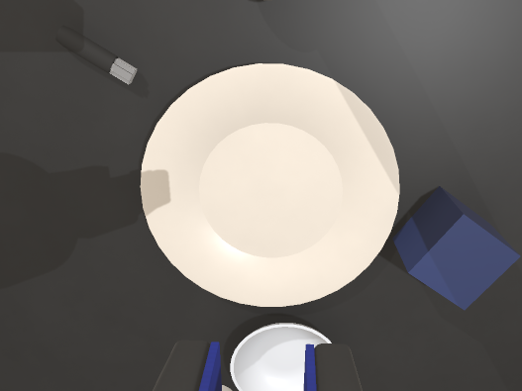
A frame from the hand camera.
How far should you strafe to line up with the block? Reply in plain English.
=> Close to 12.6 cm right.
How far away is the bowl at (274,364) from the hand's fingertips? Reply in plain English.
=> About 34.9 cm from the bowl at (274,364).
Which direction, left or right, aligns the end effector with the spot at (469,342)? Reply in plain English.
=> Right, judging by the image.
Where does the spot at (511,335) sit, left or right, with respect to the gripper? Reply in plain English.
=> I'd say right.
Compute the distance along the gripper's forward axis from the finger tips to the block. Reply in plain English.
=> 21.3 cm in the pointing direction.
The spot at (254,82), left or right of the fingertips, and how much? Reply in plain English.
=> Looks like 2.1 cm left.
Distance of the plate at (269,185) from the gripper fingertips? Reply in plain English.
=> 26.8 cm away.
